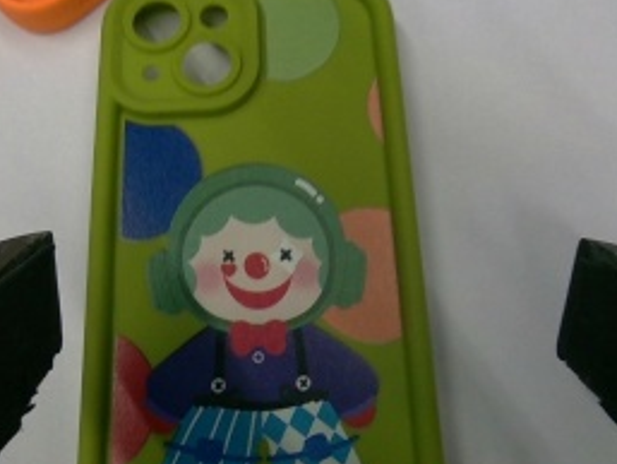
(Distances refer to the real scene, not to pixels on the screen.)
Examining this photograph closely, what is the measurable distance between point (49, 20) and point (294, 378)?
114mm

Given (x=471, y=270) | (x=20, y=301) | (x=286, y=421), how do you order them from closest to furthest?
1. (x=20, y=301)
2. (x=286, y=421)
3. (x=471, y=270)

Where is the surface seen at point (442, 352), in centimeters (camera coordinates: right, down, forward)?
(3.1, 2.8, 12.6)

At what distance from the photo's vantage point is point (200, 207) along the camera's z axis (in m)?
0.119

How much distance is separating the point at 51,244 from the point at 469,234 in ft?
0.314

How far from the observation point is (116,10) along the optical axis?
0.128 m

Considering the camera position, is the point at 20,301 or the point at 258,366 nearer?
the point at 20,301

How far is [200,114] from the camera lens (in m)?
0.124

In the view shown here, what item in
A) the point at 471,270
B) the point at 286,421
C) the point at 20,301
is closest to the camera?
the point at 20,301

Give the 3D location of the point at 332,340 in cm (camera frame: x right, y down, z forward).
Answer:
(0.5, 2.3, 11.4)

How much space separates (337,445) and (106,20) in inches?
4.54

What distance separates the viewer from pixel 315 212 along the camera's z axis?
0.120 meters

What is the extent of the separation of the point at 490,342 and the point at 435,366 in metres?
0.014

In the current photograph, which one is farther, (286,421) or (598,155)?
(598,155)

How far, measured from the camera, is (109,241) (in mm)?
117

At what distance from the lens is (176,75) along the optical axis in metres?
0.125

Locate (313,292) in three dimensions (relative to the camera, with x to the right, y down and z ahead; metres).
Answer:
(0.001, 0.013, 0.116)

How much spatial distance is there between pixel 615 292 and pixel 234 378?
71mm

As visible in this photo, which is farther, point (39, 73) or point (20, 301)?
point (39, 73)

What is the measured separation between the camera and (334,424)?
4.31 inches

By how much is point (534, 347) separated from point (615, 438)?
0.081ft

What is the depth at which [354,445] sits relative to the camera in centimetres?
10.9

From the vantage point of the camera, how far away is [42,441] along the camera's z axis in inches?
4.54
